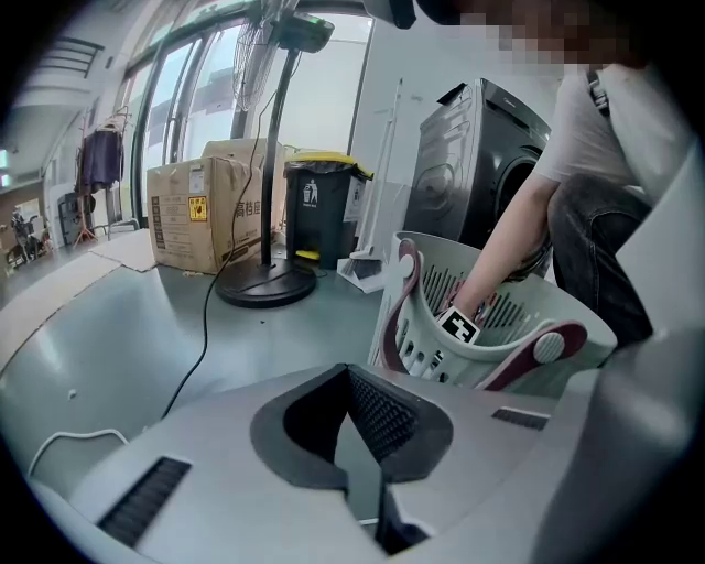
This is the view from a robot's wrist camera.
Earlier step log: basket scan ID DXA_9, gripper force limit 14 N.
whats closer to the camera the point at (x=346, y=333) or the point at (x=454, y=249)
Answer:
The closer one is the point at (x=454, y=249).
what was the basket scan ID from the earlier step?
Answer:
DXA_9
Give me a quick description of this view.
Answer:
A fisheye wrist-camera view of a room with a gripper in front, a person reaching into a plastic basket, and a fan, bin, cardboard boxes and a dark front-loading machine behind.
Distance of the point at (x=351, y=242) from the lens?
Answer:
It's roughly 35.6 in from the lens.
What depth does the camera see the washer @ (x=485, y=165) at?
Answer:
It's roughly 12.8 in from the lens.
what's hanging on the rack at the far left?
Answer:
dark clothing
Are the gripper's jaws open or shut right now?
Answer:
The jaws are open, with a gap between them.
